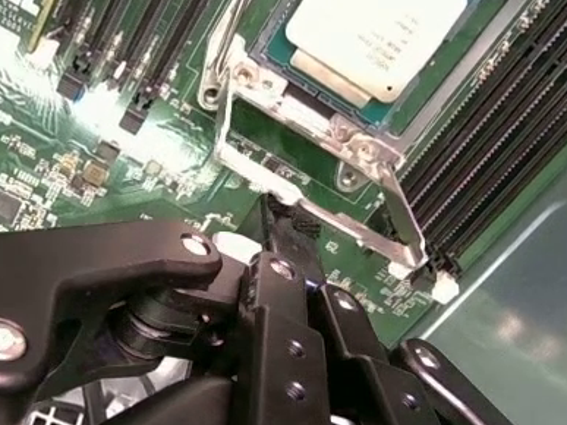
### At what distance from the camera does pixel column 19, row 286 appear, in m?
0.076

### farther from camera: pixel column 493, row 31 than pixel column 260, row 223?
Yep.

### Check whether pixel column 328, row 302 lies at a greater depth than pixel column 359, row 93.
Nope.

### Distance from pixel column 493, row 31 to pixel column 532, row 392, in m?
0.111

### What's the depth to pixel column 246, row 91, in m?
0.187

